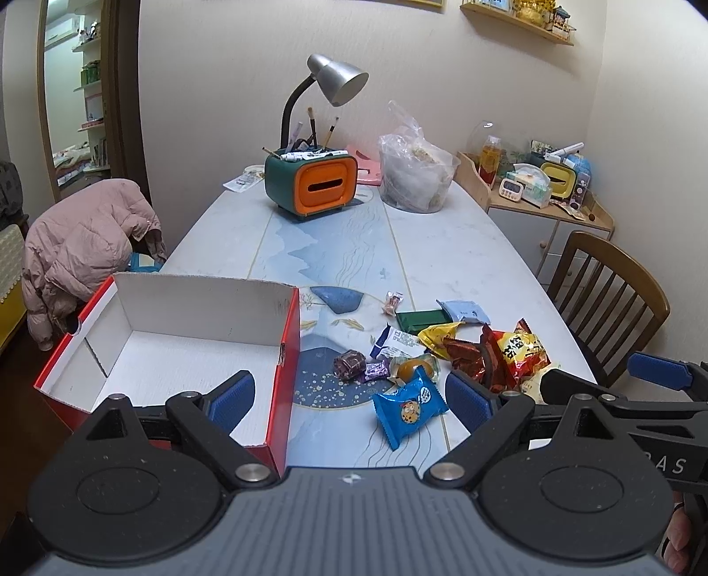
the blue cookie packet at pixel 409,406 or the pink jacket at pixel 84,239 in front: blue cookie packet
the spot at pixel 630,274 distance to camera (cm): 77.3
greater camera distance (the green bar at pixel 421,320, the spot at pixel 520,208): spot at pixel 520,208
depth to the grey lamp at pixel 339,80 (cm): 75.1
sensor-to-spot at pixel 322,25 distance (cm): 85.4
